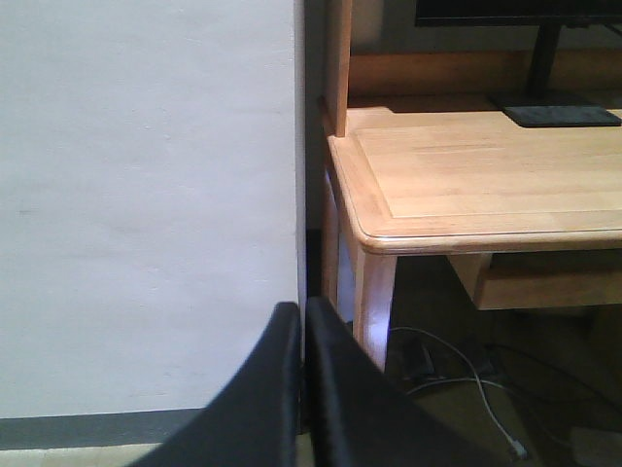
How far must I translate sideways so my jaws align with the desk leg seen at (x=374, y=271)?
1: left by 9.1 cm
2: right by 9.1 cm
2
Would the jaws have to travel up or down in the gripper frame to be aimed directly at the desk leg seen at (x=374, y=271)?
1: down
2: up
1
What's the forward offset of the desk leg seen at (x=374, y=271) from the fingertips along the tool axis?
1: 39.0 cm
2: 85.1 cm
1
